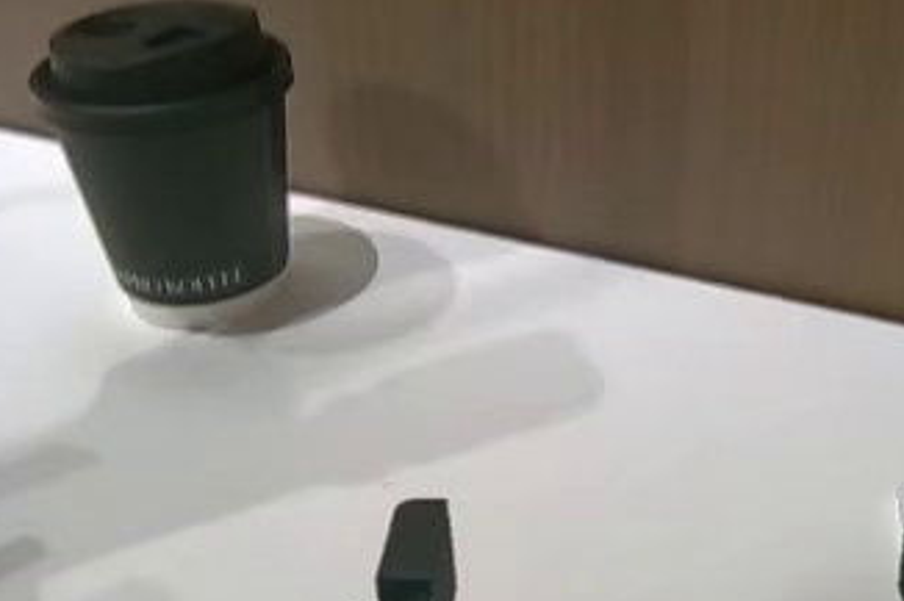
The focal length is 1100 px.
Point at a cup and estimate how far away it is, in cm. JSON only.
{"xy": [164, 90], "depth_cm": 36.4}
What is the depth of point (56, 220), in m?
0.513
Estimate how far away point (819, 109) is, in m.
0.397
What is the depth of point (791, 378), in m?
0.420
